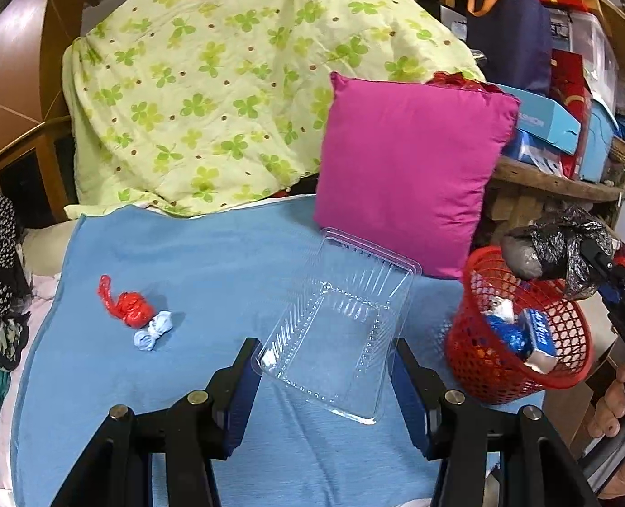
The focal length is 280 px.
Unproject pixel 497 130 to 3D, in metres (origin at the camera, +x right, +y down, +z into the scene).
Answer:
(0.291, -0.203, 0.342)

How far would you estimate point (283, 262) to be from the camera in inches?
22.77

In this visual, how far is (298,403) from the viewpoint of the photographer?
1.032ft

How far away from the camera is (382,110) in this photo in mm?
457

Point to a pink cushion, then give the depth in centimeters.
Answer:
(409, 171), 43.7 centimeters

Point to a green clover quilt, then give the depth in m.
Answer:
[215,90], 0.871 m

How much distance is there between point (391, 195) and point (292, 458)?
0.430 metres

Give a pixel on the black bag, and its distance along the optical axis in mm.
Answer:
(545,252), 180 mm

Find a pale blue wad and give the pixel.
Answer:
(154,331)

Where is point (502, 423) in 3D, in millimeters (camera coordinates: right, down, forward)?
(57, 50, 57)

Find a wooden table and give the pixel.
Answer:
[554,185]

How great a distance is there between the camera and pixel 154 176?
2.661 feet

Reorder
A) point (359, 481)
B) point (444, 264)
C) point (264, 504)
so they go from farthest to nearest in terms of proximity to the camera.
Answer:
point (444, 264) > point (359, 481) > point (264, 504)

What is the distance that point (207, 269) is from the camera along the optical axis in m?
0.556

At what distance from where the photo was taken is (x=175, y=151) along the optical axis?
868 mm

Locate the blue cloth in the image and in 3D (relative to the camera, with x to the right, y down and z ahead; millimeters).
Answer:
[164, 373], at (-219, 172, 340)

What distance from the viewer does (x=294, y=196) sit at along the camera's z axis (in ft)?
3.077

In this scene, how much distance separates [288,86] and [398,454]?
1.002 metres

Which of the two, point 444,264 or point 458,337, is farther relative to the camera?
point 444,264

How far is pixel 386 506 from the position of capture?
198mm

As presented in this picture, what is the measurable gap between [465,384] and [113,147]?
1145 mm

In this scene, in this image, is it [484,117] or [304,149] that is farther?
[304,149]

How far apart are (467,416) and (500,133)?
45.2 cm
